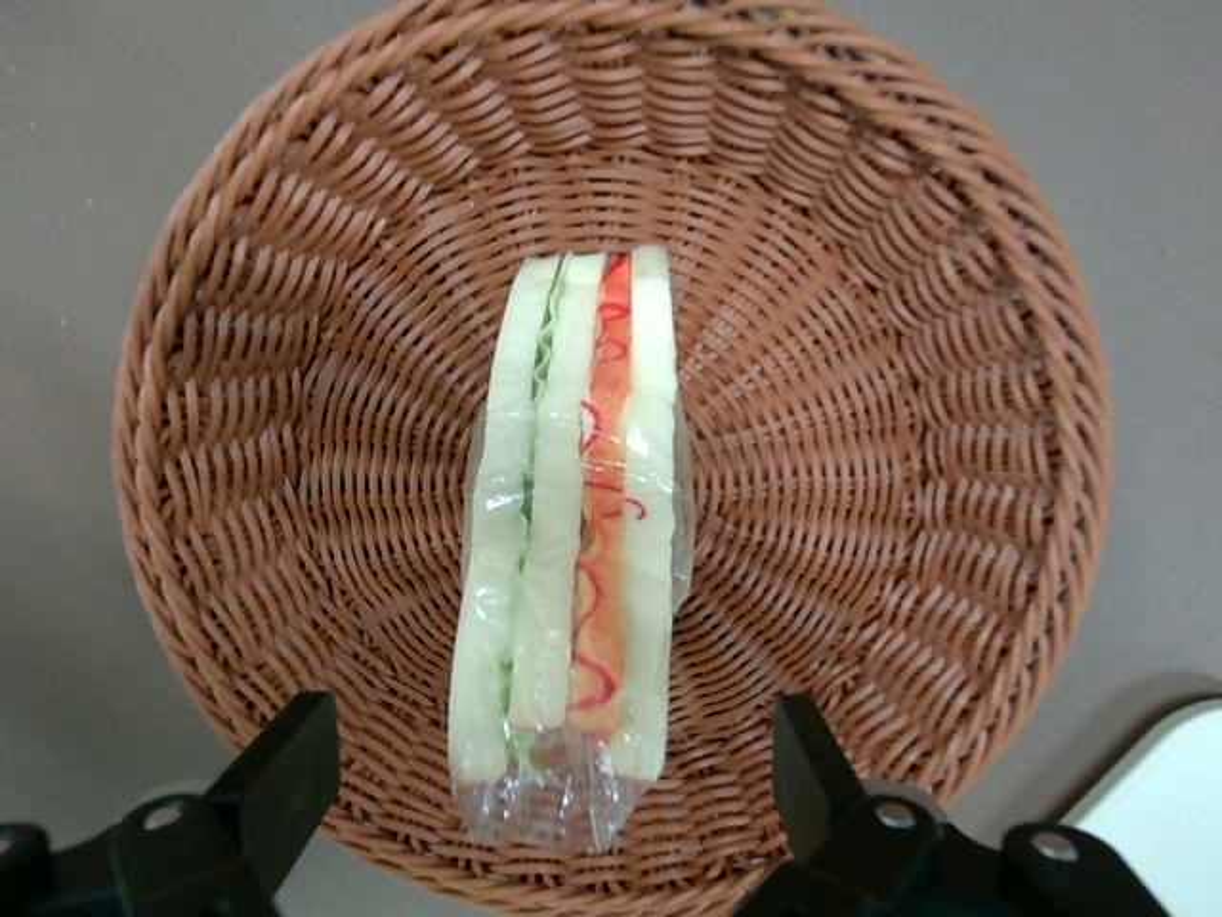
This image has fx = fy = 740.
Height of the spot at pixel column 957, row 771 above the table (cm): 5.7
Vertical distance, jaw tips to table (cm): 11.8
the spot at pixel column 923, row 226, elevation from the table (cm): 4.2
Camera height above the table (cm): 26.6
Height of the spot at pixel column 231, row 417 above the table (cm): 3.4
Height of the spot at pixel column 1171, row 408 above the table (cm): 0.0
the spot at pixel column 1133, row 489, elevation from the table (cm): 0.0
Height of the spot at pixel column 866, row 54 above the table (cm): 5.7
